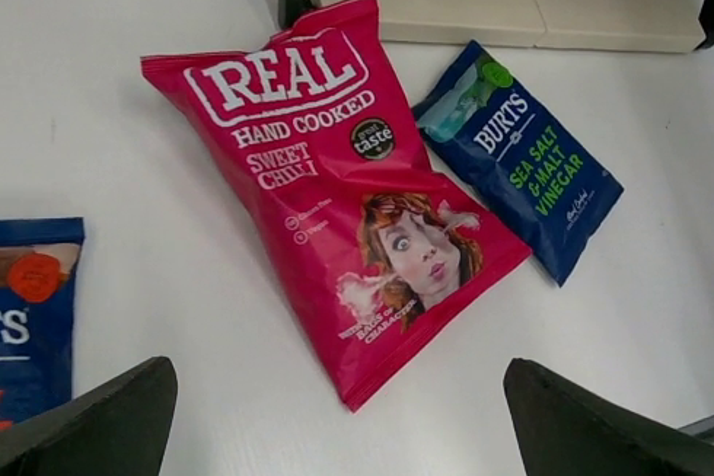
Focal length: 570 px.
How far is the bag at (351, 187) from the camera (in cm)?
39.4
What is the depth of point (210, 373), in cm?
36.9
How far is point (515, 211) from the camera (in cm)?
46.5
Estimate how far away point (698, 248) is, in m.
0.57
